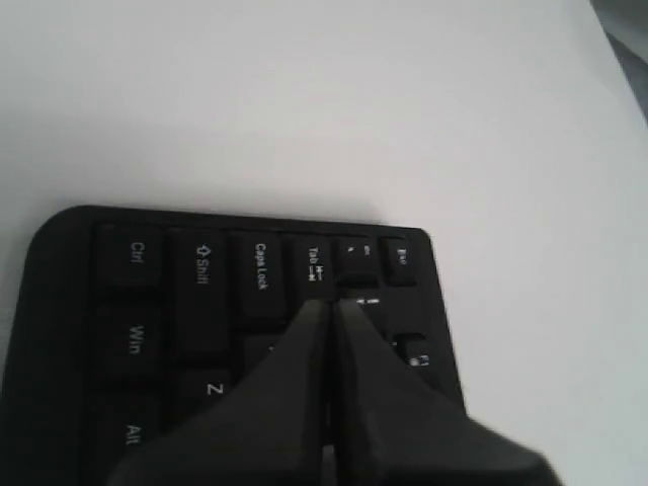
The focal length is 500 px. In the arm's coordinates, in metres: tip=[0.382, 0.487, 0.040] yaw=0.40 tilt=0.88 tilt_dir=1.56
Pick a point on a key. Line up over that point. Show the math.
Key: pixel (129, 250)
Going straight down, the gripper lands at: (249, 386)
Error right in the picture ≈ -0.047 m
Error up in the picture ≈ 0.033 m
Picture right, in the arm's axes = (cos(yaw), sin(yaw)) = (cos(0.40), sin(0.40)) = (0.921, 0.389)
Picture up, in the arm's axes = (-sin(yaw), cos(yaw)) = (-0.389, 0.921)
Move = error right × picture right + error up × picture up = -0.047 × (0.921, 0.389) + 0.033 × (-0.389, 0.921) = (-0.056, 0.012) m
Goal = tip + move = (0.382, 0.487) + (-0.056, 0.012) = (0.326, 0.499) m
Distance to move = √((-0.056)² + 0.012²) = 0.057 m
Lined up before the move (within 0.02 m)? 0.057 ≥ 0.02, so no
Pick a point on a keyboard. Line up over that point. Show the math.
Keyboard: pixel (149, 311)
Going straight down, the gripper lands at: (249, 386)
Error right in the picture ≈ -0.038 m
Error up in the picture ≈ 0.016 m
Picture right, in the arm's axes = (cos(yaw), sin(yaw)) = (cos(0.40), sin(0.40)) = (0.921, 0.389)
Picture up, in the arm's axes = (-sin(yaw), cos(yaw)) = (-0.389, 0.921)
Move = error right × picture right + error up × picture up = -0.038 × (0.921, 0.389) + 0.016 × (-0.389, 0.921) = (-0.041, 0.000) m
Goal = tip + move = (0.382, 0.487) + (-0.041, 0.000) = (0.341, 0.487) m
Distance to move = √((-0.041)² + 0.000²) = 0.041 m
Lined up before the move (within 0.02 m)? 0.041 ≥ 0.02, so no
